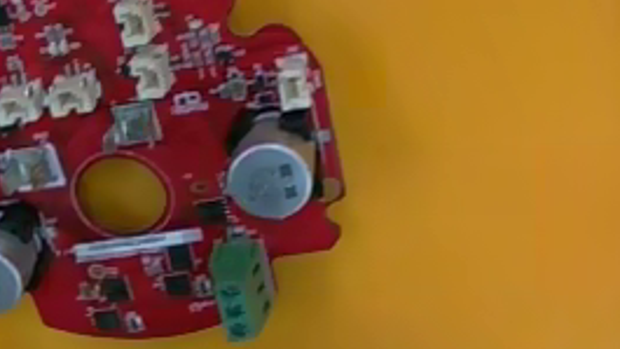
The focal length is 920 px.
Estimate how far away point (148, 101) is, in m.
0.18
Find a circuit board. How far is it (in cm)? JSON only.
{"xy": [26, 76], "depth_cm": 17.7}
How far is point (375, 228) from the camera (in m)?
0.20
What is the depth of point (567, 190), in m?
0.19
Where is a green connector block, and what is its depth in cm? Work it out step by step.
Location: (242, 277)
Endpoints: (232, 239), (256, 336)
Span in the image = √((256 − 232)² + (336 − 239)²) = 100 px
True span ≈ 2.1 cm
Distance = focal length × true span ÷ span in the image = 920 × 2.1 ÷ 100 = 19.3 cm
